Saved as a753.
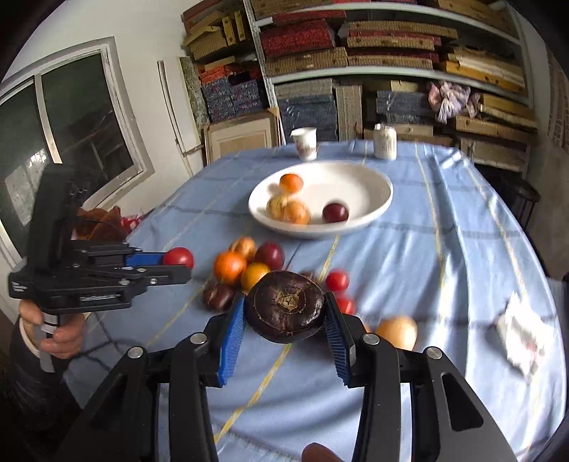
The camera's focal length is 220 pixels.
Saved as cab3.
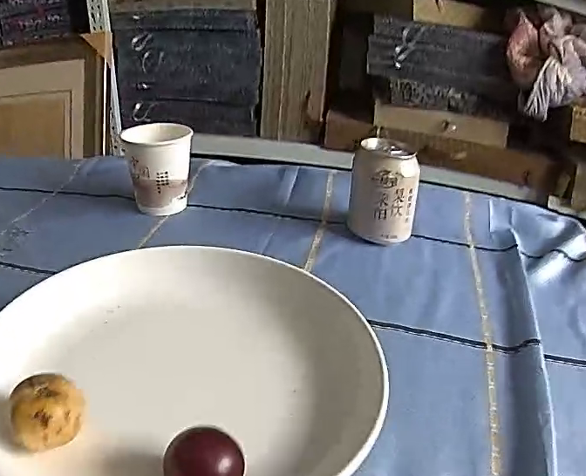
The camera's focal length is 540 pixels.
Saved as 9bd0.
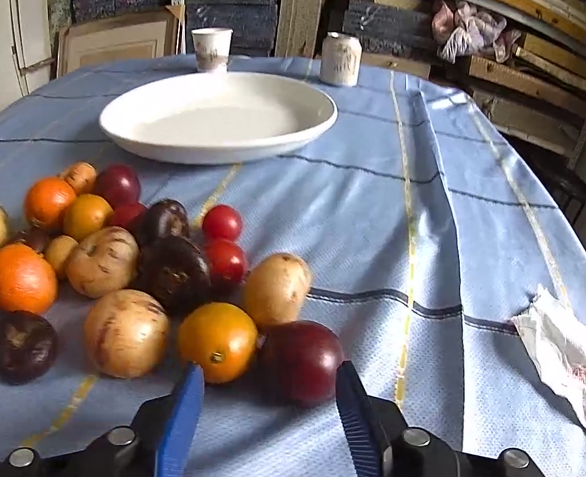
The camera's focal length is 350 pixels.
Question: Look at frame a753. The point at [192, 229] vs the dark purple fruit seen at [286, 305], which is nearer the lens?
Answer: the dark purple fruit seen at [286, 305]

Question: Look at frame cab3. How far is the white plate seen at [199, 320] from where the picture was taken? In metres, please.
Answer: 0.379 m

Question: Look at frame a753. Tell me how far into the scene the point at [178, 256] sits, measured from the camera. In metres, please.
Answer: 0.187 m

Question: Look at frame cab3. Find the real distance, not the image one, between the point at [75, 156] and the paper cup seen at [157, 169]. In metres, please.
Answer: 0.917 m

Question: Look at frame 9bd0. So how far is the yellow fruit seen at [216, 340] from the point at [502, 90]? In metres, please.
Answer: 1.488 m

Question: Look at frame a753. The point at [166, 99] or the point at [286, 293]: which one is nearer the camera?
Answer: the point at [286, 293]

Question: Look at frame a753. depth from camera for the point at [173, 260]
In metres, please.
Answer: 0.185 m

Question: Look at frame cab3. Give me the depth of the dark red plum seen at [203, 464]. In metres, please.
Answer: 0.227 m

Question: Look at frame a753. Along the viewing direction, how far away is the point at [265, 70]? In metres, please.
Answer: 1.128 m

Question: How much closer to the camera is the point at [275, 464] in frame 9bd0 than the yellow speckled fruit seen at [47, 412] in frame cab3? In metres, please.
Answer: 0.116 m

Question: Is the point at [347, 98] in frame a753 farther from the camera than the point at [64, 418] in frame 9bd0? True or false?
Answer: true

